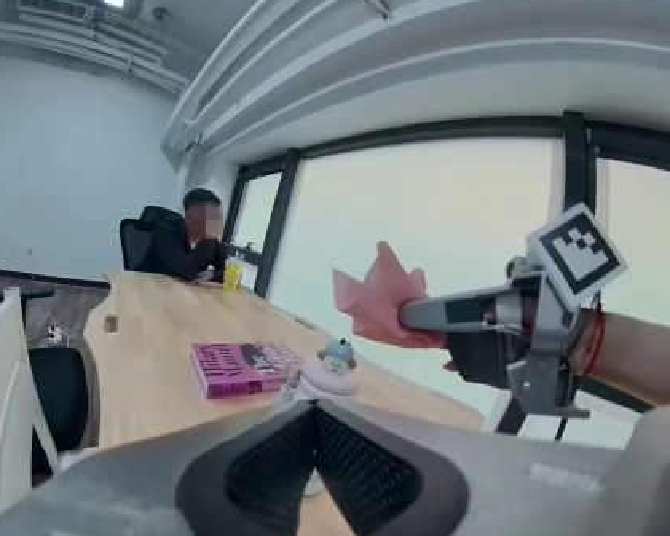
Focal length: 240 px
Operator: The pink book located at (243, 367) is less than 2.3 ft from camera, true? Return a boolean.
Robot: True
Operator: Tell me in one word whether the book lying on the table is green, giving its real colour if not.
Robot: Pink
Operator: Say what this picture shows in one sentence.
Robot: A hand-held gripper holds a piece of thin material over a wooden table with a book and a cup on it, while a person sits at the far end near large windows.
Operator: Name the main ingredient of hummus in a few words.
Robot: Chickpeas
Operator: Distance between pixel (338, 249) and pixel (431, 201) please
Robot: About 1.9 ft.
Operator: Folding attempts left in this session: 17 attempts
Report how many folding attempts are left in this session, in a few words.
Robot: 17 attempts
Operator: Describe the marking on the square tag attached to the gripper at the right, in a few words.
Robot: Black-and-white blocky pattern
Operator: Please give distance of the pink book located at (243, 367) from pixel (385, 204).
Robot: About 3.5 ft.
